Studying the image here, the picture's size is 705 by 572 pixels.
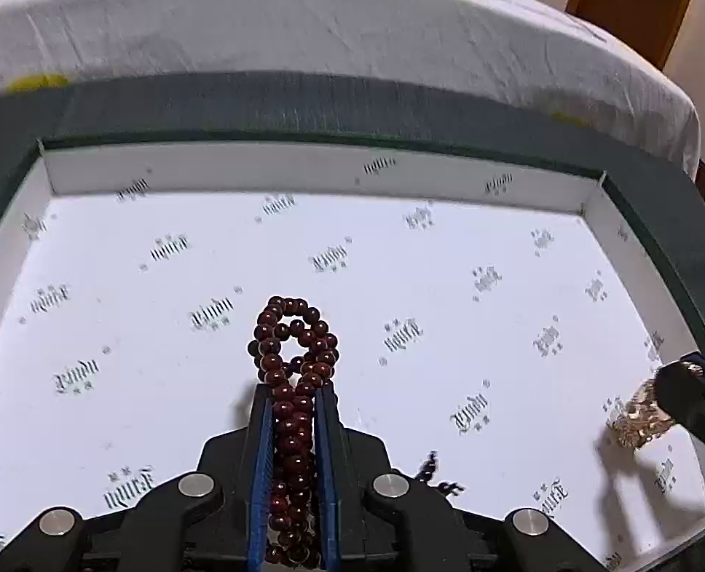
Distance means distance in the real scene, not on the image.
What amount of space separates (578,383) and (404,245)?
0.11 metres

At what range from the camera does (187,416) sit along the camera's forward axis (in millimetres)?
142

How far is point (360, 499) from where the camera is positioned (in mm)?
78

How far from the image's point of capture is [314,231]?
21.2cm

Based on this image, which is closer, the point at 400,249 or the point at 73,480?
the point at 73,480

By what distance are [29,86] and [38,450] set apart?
383mm

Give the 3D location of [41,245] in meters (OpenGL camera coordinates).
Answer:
(-0.146, 0.020, -0.175)

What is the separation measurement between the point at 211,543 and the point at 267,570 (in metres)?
0.07

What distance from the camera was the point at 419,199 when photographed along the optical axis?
0.24 m

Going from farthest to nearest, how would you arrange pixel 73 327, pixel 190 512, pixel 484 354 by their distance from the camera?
1. pixel 484 354
2. pixel 73 327
3. pixel 190 512

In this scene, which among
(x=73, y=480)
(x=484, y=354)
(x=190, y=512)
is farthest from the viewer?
(x=484, y=354)

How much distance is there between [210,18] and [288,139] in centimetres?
23.5

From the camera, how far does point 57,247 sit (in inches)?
6.96

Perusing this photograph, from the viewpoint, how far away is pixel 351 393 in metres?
0.16

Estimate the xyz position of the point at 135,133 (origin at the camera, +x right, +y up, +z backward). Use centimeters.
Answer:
(-10.4, 7.5, -19.2)

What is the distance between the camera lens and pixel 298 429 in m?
0.11

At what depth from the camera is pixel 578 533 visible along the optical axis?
13.8 cm

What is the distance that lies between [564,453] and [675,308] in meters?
0.11

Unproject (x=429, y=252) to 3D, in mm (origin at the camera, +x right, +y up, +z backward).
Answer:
(38, 16, -217)

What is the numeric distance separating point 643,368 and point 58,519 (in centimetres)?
24.6

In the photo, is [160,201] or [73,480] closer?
[73,480]

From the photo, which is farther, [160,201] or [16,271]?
[160,201]

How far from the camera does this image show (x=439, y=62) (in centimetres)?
39.6
